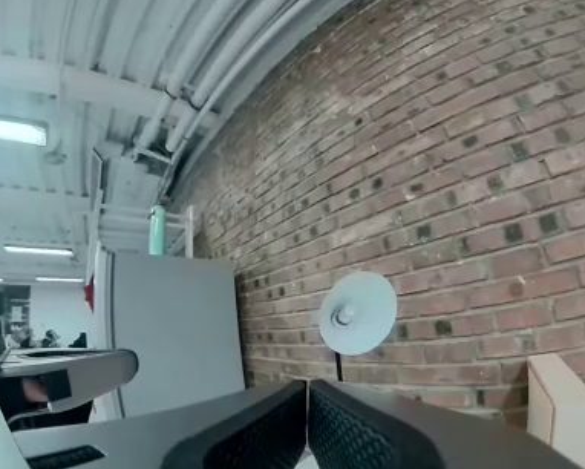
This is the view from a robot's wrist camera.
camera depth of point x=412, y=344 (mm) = 481
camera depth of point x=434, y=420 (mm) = 56
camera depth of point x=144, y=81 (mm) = 1374
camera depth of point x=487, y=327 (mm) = 367
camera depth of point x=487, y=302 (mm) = 380
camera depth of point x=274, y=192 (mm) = 970
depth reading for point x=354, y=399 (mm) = 78
